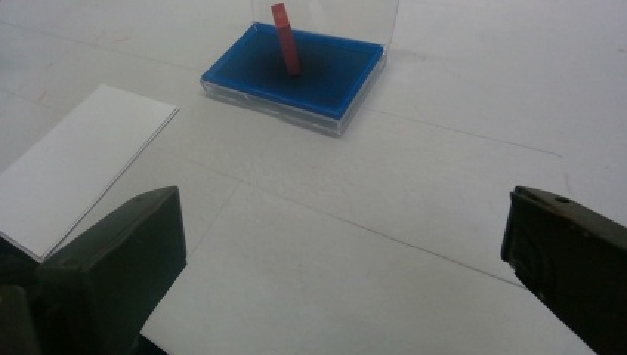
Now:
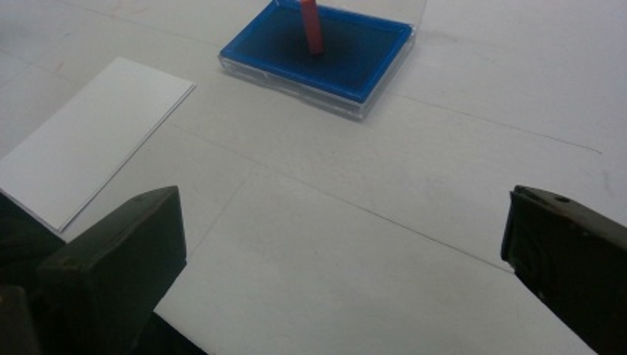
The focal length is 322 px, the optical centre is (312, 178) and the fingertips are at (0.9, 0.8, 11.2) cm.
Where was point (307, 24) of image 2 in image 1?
[284, 47]
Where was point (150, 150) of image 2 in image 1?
[135, 173]
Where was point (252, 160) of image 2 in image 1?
[235, 178]
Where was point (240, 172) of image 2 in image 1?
[224, 190]
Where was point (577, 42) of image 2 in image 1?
[535, 56]
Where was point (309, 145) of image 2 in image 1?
[290, 162]
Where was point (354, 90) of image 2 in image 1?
[331, 108]
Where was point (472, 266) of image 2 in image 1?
[453, 271]
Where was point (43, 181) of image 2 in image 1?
[27, 208]
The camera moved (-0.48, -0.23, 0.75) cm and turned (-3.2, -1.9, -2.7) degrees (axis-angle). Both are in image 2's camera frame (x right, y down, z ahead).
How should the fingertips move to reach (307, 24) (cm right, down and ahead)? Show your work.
Match in image 1: (284, 47)
Lens distortion: small
Without the rotation = (284, 47) rotated by (3.2, 1.9, 2.7) degrees = (301, 25)
Parallax in x = 301 - 307 = -6 px, too small to triangulate
Depth ≈ 22.7 cm
Right of the camera = (x - centre x) * depth / focal length = (307 - 312) * 22.7 / 322 = -0.4 cm
Down from the camera = (y - centre y) * depth / focal length = (24 - 178) * 22.7 / 322 = -10.9 cm
Offset = (right, down, depth) - fingertips = (-0.4, -10.9, 22.7) - (0.9, 0.8, 11.2) = (-1.3, -11.7, 11.5) cm
Would closing now pinch that exact spot? no
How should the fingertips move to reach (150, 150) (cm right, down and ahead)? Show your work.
Match in image 1: (135, 173)
Lens distortion: small
Without the rotation = (135, 173) rotated by (3.2, 1.9, 2.7) degrees = (149, 147)
Parallax in y = 147 - 150 = -3 px, too small to triangulate
Depth ≈ 24.3 cm
Right of the camera = (x - centre x) * depth / focal length = (150 - 312) * 24.3 / 322 = -12.2 cm
Down from the camera = (y - centre y) * depth / focal length = (150 - 178) * 24.3 / 322 = -2.1 cm
Offset = (right, down, depth) - fingertips = (-12.2, -2.1, 24.3) - (0.9, 0.8, 11.2) = (-13.1, -2.9, 13.1) cm
Would closing now pinch that exact spot? no
